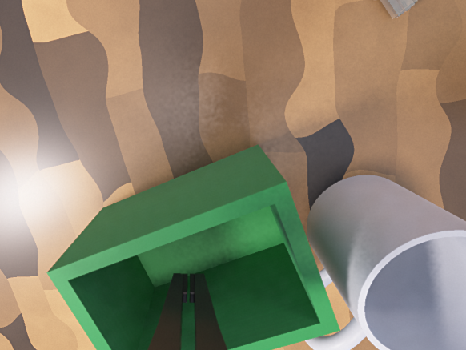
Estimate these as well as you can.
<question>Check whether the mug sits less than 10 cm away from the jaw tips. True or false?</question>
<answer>false</answer>
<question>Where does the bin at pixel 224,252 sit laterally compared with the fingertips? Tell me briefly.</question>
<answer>3 cm right, roughly.</answer>
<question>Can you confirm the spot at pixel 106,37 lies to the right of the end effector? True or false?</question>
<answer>false</answer>
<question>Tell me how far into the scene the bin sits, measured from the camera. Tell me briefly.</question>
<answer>24 cm.</answer>
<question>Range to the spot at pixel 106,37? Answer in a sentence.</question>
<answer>Its depth is about 20 cm.</answer>
